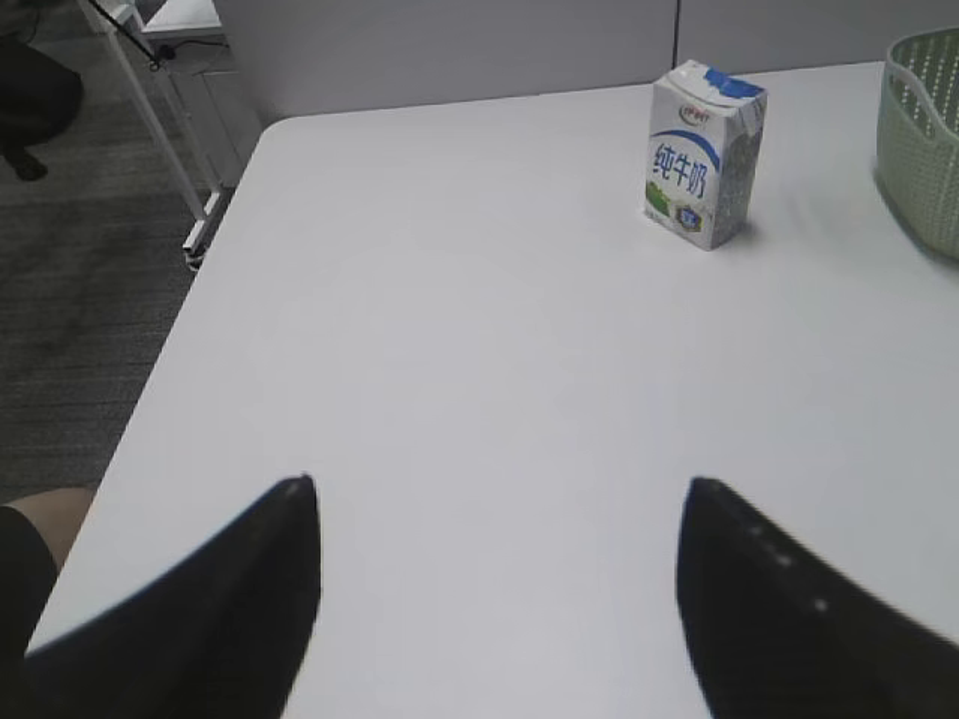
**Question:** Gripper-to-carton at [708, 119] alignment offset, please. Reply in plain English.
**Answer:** It needs 12.7 centimetres right and 3.6 centimetres up.

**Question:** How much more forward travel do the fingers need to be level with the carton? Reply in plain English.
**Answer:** About 34.3 centimetres, forward only.

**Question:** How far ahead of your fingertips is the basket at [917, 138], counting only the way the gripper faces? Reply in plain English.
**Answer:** The basket: 35.1 centimetres.

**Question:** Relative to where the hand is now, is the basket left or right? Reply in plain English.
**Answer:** It's right for the basket.

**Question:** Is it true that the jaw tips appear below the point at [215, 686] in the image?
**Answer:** No.

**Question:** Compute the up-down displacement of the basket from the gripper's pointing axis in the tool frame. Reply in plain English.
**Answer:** Offset is 2.4 centimetres up.

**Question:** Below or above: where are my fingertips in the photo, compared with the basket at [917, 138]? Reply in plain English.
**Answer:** In the photo, the fingertips are below the basket at [917, 138].

